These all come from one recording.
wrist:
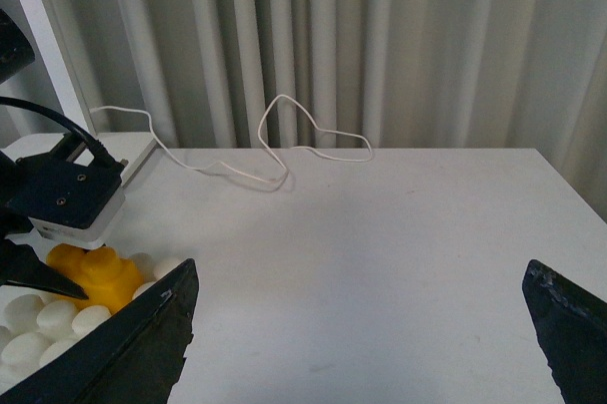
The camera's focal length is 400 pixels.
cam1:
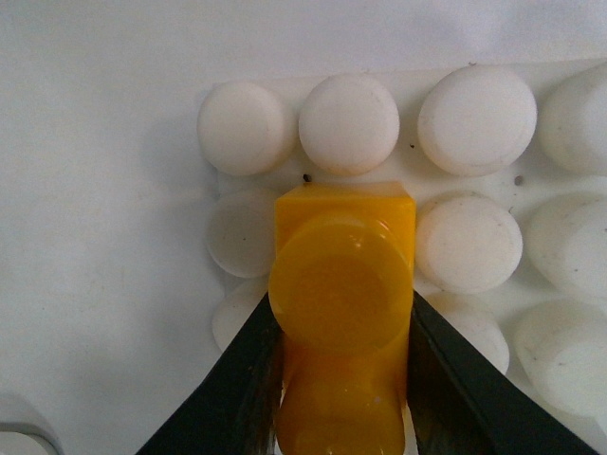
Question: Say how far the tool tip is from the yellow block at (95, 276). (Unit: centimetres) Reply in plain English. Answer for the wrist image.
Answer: That's about 25.7 cm.

